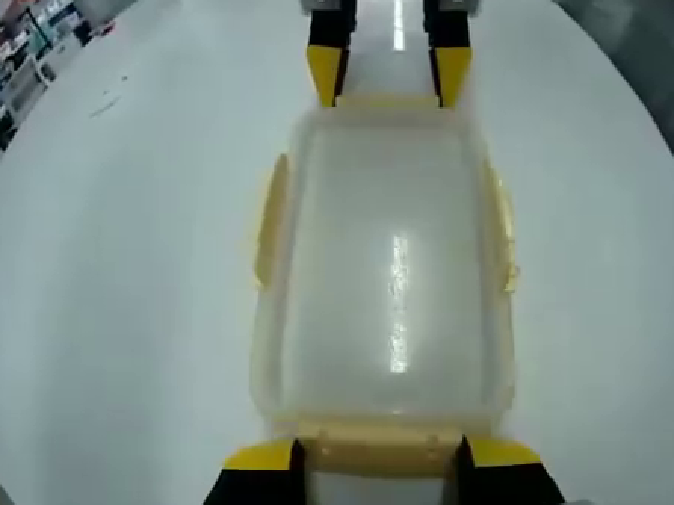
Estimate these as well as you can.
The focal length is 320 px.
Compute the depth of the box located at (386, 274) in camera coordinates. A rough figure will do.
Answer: 14 cm
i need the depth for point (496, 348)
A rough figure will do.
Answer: 12 cm
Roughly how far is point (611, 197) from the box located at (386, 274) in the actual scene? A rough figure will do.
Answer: 16 cm
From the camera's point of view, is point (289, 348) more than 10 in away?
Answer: no
